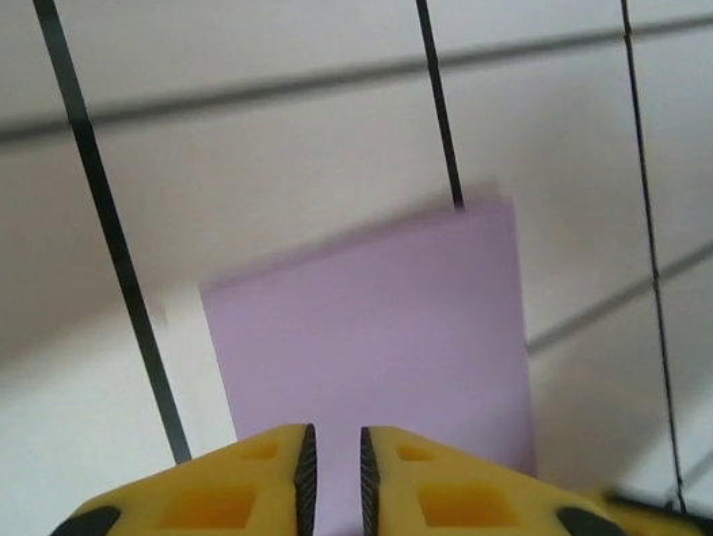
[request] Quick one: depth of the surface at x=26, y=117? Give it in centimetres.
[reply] Close to 10.4 cm.
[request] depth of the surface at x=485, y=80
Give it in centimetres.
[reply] I'd say 17.0 cm.
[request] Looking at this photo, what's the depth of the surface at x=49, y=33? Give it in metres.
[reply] I'd estimate 0.105 m.
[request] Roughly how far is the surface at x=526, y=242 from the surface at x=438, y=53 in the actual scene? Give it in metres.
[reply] Around 0.070 m, point to point.
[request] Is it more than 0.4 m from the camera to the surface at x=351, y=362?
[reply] No
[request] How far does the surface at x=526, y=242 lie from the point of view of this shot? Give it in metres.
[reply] Its depth is about 0.186 m.
